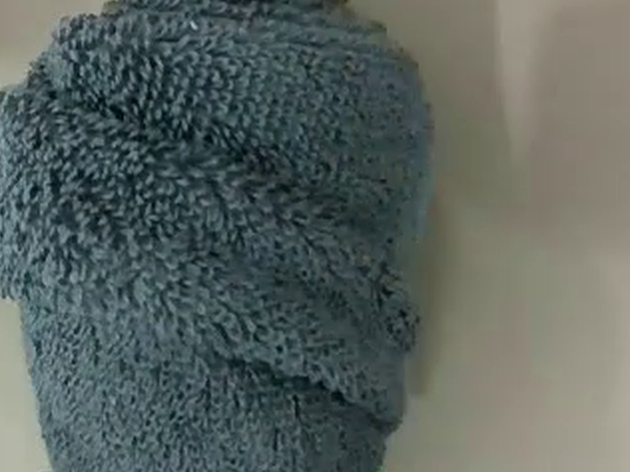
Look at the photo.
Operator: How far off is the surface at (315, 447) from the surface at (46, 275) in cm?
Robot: Close to 4.4cm.
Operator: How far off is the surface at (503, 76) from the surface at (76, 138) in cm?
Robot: Close to 9.0cm.
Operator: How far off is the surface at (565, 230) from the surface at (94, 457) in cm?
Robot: Close to 10.6cm.
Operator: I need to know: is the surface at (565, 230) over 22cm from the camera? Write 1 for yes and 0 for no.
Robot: 0
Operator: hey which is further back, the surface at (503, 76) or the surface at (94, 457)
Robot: The surface at (503, 76), it's more distant.
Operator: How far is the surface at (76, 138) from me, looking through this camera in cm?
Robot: I'd estimate 9.4cm.
